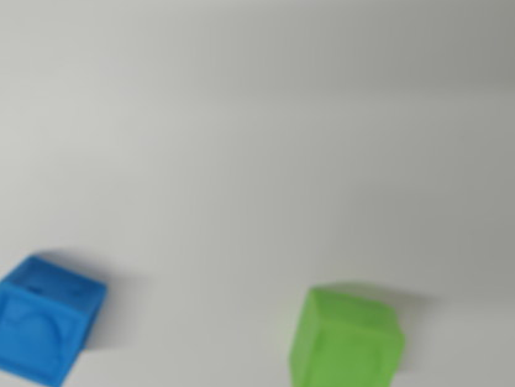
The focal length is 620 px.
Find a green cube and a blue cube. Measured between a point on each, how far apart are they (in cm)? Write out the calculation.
Green cube: pixel (348, 345), depth ≈ 37.1 cm
Blue cube: pixel (46, 307), depth ≈ 36.4 cm
Offset across the image ≈ 17.9 cm
Depth offset = 37.1 - 36.4 = 0.7 cm
Distance = √(offset across the image² + depth offset²) = √(17.9² + 0.7²) = 17.9 cm
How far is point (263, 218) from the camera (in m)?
0.398
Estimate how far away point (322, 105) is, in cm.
37.6
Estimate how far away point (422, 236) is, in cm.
40.1
